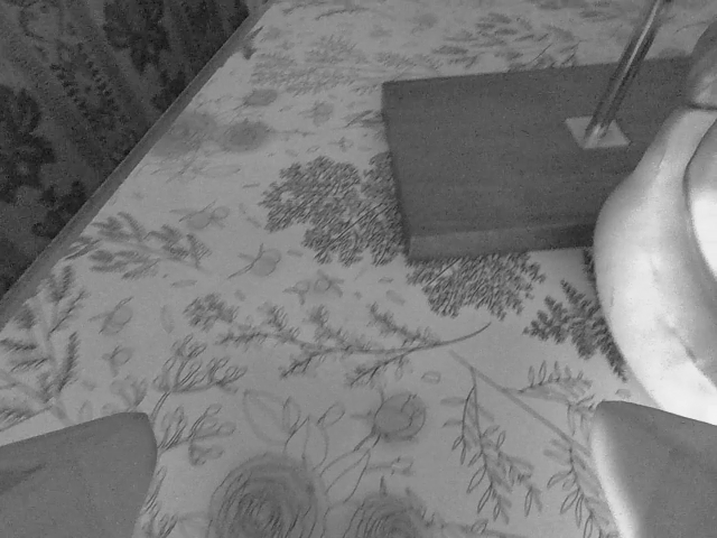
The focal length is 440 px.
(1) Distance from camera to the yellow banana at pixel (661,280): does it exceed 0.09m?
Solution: Yes.
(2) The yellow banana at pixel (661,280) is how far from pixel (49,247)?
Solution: Around 0.339m.
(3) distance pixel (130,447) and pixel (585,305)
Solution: Around 0.173m.
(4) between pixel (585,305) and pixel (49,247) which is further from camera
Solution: Pixel (49,247).
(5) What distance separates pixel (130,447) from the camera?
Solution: Around 0.086m.
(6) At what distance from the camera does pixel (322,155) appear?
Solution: Around 0.248m.
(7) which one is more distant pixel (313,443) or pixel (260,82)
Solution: Pixel (260,82).
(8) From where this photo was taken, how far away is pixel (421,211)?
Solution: Around 0.197m.
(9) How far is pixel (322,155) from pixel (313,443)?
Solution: Around 0.157m.
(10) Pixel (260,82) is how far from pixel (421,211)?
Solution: Around 0.170m.
